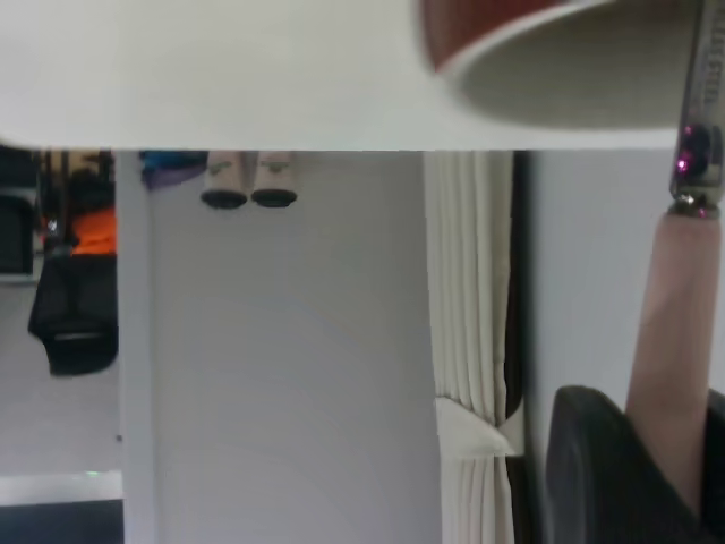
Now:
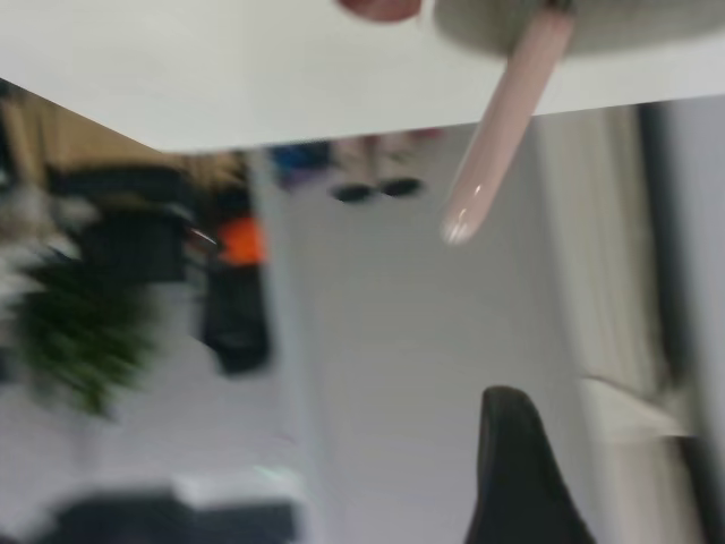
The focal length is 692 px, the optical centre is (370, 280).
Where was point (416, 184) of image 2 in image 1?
[291, 197]
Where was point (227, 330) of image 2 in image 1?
[72, 328]
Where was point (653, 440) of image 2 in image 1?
[491, 457]
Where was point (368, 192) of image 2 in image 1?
[240, 200]
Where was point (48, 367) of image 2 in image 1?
out of view
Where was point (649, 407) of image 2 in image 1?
[490, 428]
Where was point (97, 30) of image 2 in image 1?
out of view
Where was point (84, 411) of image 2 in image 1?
out of view
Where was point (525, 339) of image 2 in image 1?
[384, 358]
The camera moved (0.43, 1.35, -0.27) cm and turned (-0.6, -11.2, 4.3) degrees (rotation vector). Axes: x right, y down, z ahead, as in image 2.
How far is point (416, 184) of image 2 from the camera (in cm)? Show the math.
Match in image 1: (291, 197)
Lens distortion: small
With the camera's turn undone = (291, 197) rotated by (0.6, 11.2, -4.3) degrees = (420, 191)
Parallax in y = 191 - 184 = 7 px, too small to triangulate
Depth by eye ~ 138.0 cm
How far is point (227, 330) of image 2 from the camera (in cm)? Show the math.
Match in image 1: (72, 328)
Lens distortion: small
With the camera's turn undone = (72, 328) rotated by (0.6, 11.2, -4.3) degrees = (226, 334)
Parallax in y = 334 - 330 = 4 px, too small to triangulate
Depth by eye ~ 321.2 cm
